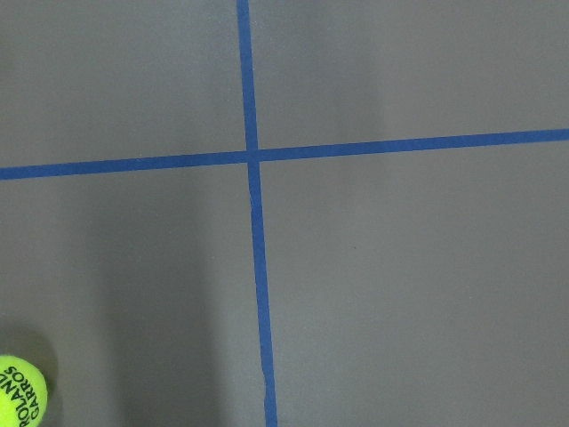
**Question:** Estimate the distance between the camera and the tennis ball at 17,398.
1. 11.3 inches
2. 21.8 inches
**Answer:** 1.

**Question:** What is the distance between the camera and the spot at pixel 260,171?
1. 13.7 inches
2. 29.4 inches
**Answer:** 1.

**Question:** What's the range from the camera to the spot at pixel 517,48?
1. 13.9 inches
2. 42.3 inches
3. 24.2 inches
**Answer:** 1.

